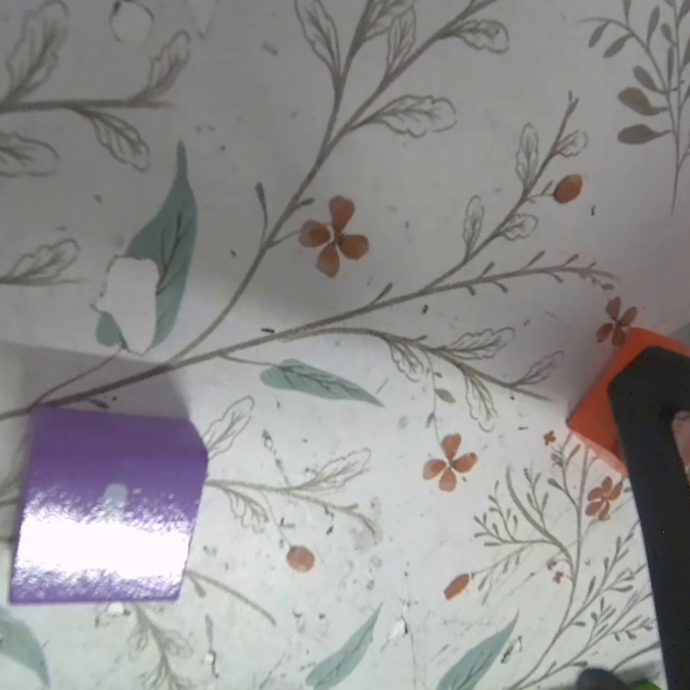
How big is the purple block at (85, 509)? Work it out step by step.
True span ≈ 2.9 cm
Opposite edges: (23, 503), (195, 522)
Span in pixels = sqrt((195 - 23)^2 + (522 - 503)^2) = 173 px
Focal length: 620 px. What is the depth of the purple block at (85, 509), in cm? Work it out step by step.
Distance from the camera = focal length * true span / span in pixels = 620 * 2.9 / 173 = 10.4 cm
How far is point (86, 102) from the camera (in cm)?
10.0
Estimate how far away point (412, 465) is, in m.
0.149
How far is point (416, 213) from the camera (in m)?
0.128
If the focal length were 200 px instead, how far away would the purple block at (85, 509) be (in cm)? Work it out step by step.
Distance from the camera = focal length * true span / span in pixels = 200 * 2.9 / 173 = 3.4 cm
